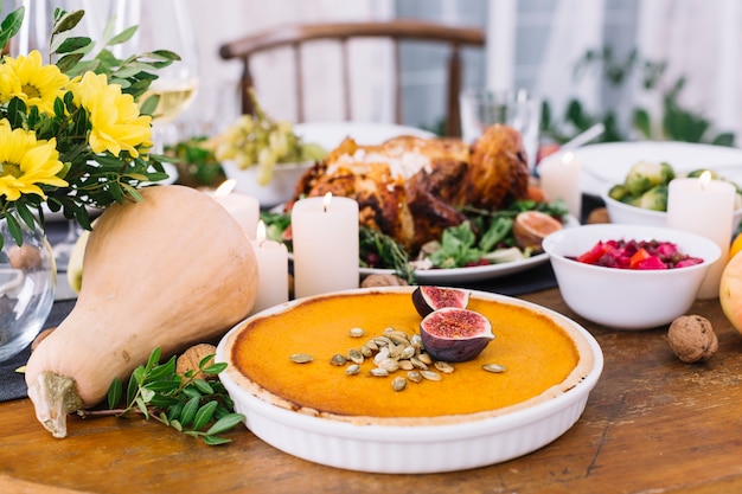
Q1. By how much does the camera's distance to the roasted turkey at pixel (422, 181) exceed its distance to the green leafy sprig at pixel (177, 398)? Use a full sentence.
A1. Depth-wise, the roasted turkey at pixel (422, 181) exceeds the green leafy sprig at pixel (177, 398) by 0.355 metres.

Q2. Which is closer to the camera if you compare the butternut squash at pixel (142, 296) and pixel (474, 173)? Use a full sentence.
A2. Between the butternut squash at pixel (142, 296) and pixel (474, 173), the one that comes first in depth is the butternut squash at pixel (142, 296).

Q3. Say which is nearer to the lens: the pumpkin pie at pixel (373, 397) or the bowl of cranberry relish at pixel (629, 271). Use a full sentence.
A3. Comparing the pumpkin pie at pixel (373, 397) and the bowl of cranberry relish at pixel (629, 271), the smaller distance from the camera belongs to the pumpkin pie.

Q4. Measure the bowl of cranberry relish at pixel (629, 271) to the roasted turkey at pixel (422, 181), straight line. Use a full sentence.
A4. distance from the bowl of cranberry relish at pixel (629, 271) to the roasted turkey at pixel (422, 181) is roughly 0.303 metres

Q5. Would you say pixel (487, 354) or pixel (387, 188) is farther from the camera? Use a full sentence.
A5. Between pixel (487, 354) and pixel (387, 188), the more distant from the lens is pixel (387, 188).

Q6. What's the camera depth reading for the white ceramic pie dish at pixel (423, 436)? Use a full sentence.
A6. From where the picture was taken, the white ceramic pie dish at pixel (423, 436) is about 0.871 metres away.

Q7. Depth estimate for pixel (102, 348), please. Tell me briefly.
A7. Measured from the camera, pixel (102, 348) is 0.964 metres away.

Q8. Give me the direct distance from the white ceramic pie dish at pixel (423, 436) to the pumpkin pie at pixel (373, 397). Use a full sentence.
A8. A string stretched from the white ceramic pie dish at pixel (423, 436) to the pumpkin pie at pixel (373, 397) would measure 0.064 metres.

